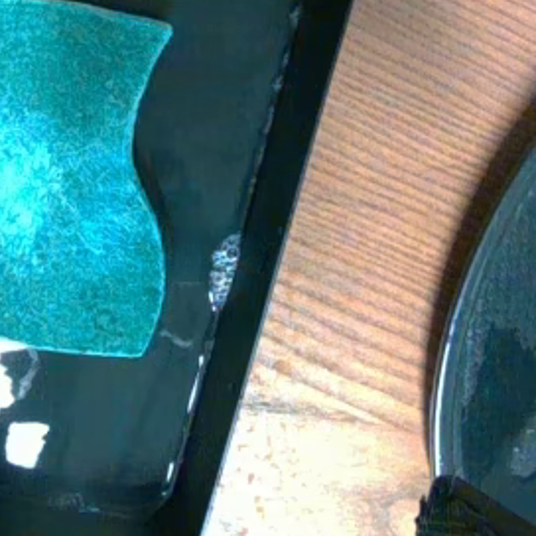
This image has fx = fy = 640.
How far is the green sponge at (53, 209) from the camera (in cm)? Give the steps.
Actual span: about 11.4 cm
Edges: (50, 350), (58, 1)
Apparent span = sqrt((58 - 50)^2 + (350 - 1)^2) = 349 px
Distance from the camera = focal length * actual span / apparent span = 640 * 11.4 / 349 = 20.9 cm
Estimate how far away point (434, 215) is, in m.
0.257
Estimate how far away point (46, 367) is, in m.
0.251
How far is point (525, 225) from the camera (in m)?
0.255
